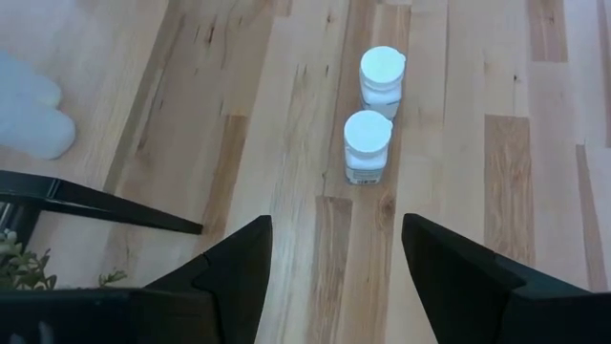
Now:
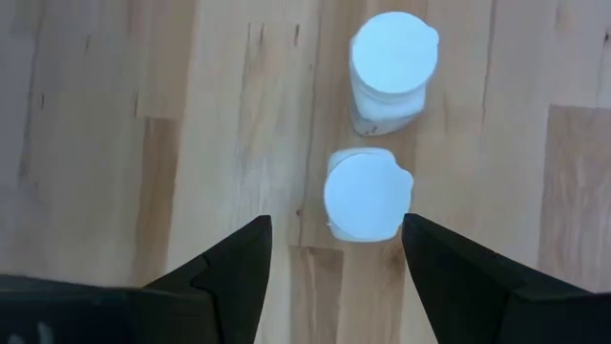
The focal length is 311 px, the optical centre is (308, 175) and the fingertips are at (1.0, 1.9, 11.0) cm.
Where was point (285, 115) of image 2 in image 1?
[318, 115]
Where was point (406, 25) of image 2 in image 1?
[387, 51]
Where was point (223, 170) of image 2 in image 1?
[275, 147]
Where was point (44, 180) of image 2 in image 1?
[154, 151]
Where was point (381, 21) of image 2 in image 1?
[375, 50]
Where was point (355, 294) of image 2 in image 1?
[360, 230]
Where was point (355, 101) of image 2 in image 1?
[362, 94]
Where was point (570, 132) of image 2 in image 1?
[498, 130]
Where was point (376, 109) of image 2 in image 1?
[374, 97]
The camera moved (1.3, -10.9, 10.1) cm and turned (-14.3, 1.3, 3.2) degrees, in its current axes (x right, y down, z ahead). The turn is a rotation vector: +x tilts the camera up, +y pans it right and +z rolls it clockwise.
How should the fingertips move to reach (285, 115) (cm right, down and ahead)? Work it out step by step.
In image 1: (318, 115)
Lens distortion: small
Corrected for the turn = (318, 115) rotated by (14.3, -1.3, -3.2) degrees = (306, 28)
Shift in y = 28 - 115 = -87 px
Pixels from centre = 28 - 175 = -147 px
Depth = (focal length * move down - pixels from centre * move ahead) / shift = (311 * (-10.9) - (-147) * 10.1) / (-87) = (-3389.9 - (-1484.7)) / (-87) = -1905.2 / (-87) = 21.9 cm
Right of the camera = (x - centre x) * depth / focal length = (285 - 308) * 21.9 / 311 = -1.6 cm
Down from the camera = (y - centre y) * depth / focal length = (115 - 175) * 21.9 / 311 = -4.2 cm
From the fingertips = (right, down, depth) - fingertips = (-1.6, -4.2, 21.9) - (1.0, 1.9, 11.0) = (-2.6, -6.1, 10.9) cm
Between the fingers? no
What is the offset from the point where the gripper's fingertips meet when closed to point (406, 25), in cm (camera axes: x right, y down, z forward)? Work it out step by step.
In image 1: (387, 51)
Lens distortion: small
Corrected for the turn = (387, 51) rotated by (14.3, -1.3, -3.2) degrees = (380, -55)
Shift in y = -55 - 25 = -80 px
Pixels from centre = -55 - 175 = -230 px
Depth = (focal length * move down - pixels from centre * move ahead) / shift = (311 * (-10.9) - (-230) * 10.1) / (-80) = (-3389.9 - (-2323)) / (-80) = -1066.9 / (-80) = 13.3 cm
Right of the camera = (x - centre x) * depth / focal length = (406 - 308) * 13.3 / 311 = 4.2 cm
Down from the camera = (y - centre y) * depth / focal length = (25 - 175) * 13.3 / 311 = -6.4 cm
From the fingertips = (right, down, depth) - fingertips = (4.2, -6.4, 13.3) - (1.0, 1.9, 11.0) = (3.2, -8.3, 2.3) cm
Between the fingers? no
